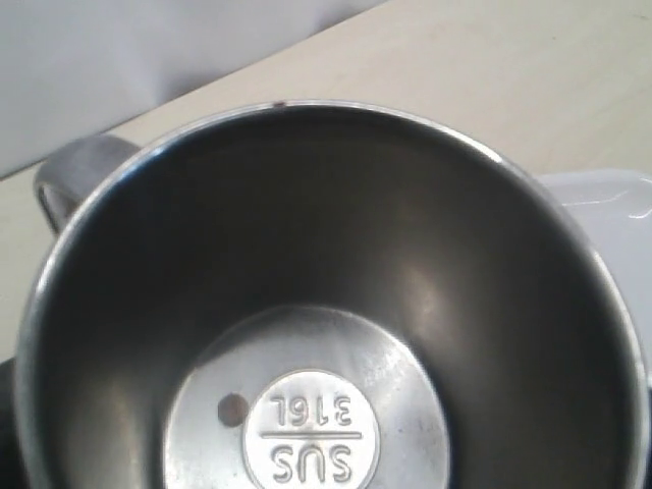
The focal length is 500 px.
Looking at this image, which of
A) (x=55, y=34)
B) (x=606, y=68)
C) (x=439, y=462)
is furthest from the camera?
(x=606, y=68)

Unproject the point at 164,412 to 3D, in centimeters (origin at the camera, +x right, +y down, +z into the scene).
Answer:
(-2.1, 2.5, 6.7)

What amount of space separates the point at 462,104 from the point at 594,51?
98 mm

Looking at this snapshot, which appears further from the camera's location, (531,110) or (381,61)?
(381,61)

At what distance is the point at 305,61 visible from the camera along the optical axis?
30.9 cm

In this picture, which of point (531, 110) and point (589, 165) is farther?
point (531, 110)

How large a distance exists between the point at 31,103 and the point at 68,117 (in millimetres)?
19

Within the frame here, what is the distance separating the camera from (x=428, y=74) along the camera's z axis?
0.296 metres

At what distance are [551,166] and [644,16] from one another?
16.9cm

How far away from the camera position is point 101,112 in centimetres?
25.8

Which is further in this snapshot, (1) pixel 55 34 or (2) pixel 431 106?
(2) pixel 431 106

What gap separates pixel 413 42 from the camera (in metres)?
0.320

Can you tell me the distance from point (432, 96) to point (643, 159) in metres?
0.108

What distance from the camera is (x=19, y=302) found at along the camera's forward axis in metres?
0.205

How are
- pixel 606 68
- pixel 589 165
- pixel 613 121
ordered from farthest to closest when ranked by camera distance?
pixel 606 68, pixel 613 121, pixel 589 165

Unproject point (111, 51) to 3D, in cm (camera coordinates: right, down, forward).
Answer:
(-10.1, -8.1, 24.2)

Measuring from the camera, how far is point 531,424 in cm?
6.5

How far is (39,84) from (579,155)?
0.255 meters

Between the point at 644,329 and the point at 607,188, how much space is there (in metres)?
0.072

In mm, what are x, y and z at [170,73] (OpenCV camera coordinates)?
(-82, -79, 270)

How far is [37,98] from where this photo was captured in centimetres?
23.1

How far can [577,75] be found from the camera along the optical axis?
28.9 centimetres

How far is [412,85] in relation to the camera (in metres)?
0.290
